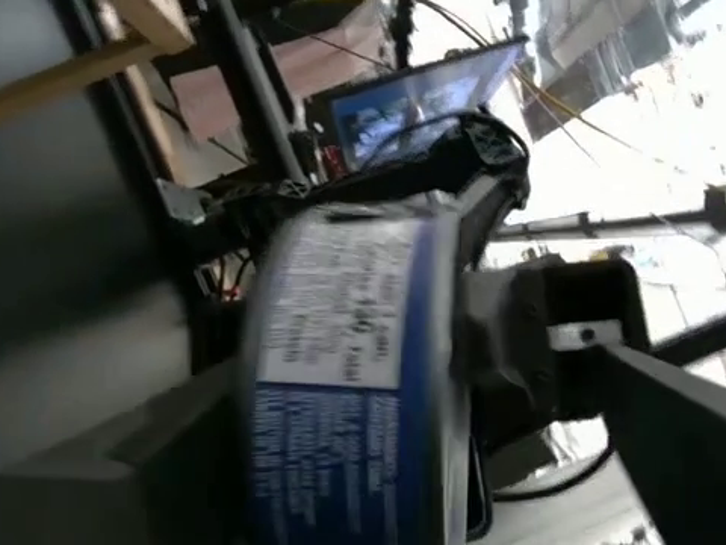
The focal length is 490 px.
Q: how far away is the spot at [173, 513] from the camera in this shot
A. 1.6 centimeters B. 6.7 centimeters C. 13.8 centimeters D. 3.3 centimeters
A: B
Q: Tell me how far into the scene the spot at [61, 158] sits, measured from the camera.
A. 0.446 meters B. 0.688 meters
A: A
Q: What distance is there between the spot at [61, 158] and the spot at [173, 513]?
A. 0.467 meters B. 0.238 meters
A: A
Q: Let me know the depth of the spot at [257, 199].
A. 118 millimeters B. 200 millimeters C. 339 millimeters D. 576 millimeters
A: D
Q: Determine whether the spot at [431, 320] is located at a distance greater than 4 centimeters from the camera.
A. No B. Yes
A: B
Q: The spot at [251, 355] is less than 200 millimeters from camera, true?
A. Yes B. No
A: A
